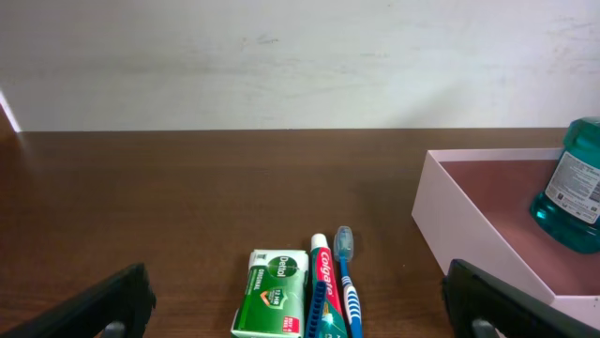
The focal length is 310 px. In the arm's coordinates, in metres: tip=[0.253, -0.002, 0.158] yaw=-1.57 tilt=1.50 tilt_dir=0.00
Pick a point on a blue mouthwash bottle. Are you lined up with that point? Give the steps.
Blue mouthwash bottle: pixel (565, 207)
Spot straight below the gripper: below the image
Gap right in the image ≈ 0.290 m
Gap up in the image ≈ 0.199 m
Image right, in the arm's axes = (cos(yaw), sin(yaw)) = (cos(-1.57), sin(-1.57)) = (0.001, -1.000)
Image up, in the arm's axes = (-sin(yaw), cos(yaw)) = (1.000, 0.001)
Move = gap right × image right + gap up × image up = 0.290 × (0.001, -1.000) + 0.199 × (1.000, 0.001) = (0.199, -0.290) m
Goal = tip + move = (0.253, -0.002) + (0.199, -0.290) = (0.452, -0.292) m
Distance to move = √(0.199² + (-0.290)²) = 0.352 m
Lined up (within 0.02 m)? 0.352 ≥ 0.02, so no
